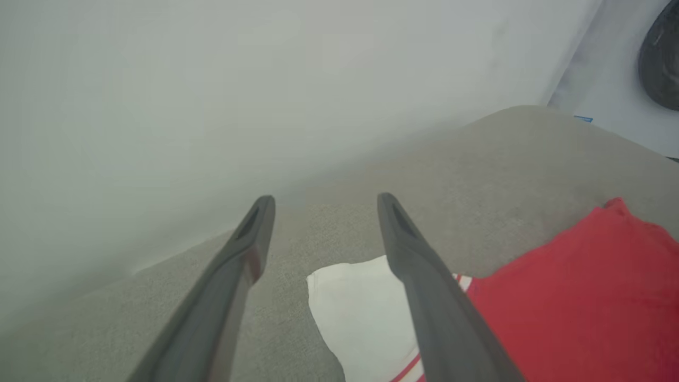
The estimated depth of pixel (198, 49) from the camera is 34.0 centimetres.
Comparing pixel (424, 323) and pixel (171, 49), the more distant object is pixel (171, 49).
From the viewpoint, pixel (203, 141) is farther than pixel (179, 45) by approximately 8.7 centimetres.
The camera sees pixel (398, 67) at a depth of 50.3 centimetres.
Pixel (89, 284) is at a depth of 46.8 centimetres.
